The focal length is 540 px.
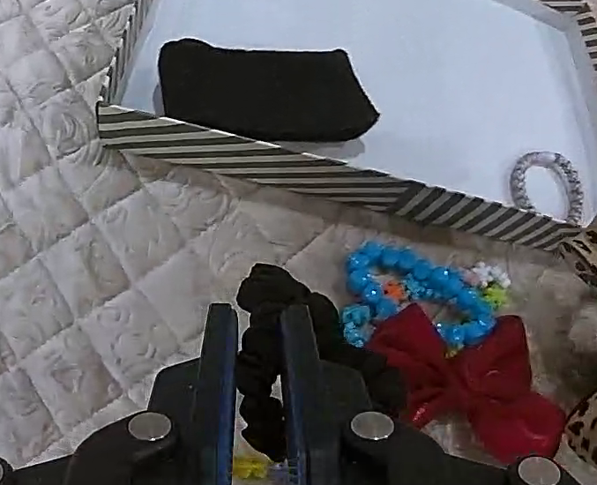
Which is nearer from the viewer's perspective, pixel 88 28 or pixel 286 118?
pixel 286 118

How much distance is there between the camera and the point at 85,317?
8.42 inches

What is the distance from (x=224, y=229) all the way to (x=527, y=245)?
0.563ft

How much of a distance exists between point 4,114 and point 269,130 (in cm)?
13.6

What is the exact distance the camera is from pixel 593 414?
0.229 meters

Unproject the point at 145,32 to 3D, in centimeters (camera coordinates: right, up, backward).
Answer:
(-8.2, 11.3, -26.9)

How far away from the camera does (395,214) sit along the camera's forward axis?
0.280 m

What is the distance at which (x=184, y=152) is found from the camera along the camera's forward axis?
0.243 m

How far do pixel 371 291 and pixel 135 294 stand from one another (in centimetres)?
10.5

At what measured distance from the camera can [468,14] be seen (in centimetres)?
37.2

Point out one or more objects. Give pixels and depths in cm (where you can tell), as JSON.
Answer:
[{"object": "blue bead bracelet", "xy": [403, 293]}, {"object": "black pouch", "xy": [266, 94], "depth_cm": 25.2}, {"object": "red bow", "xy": [465, 376], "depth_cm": 22.7}]

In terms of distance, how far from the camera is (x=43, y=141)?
243 mm

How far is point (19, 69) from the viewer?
0.836 feet

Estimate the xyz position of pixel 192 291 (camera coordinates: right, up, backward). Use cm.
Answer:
(-4.6, -2.2, -23.3)

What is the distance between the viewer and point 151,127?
228mm

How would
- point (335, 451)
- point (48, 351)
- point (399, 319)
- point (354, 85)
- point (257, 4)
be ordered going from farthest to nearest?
point (257, 4), point (354, 85), point (399, 319), point (48, 351), point (335, 451)

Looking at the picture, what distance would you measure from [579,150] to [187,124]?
0.909 ft

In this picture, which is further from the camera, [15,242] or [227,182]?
[227,182]
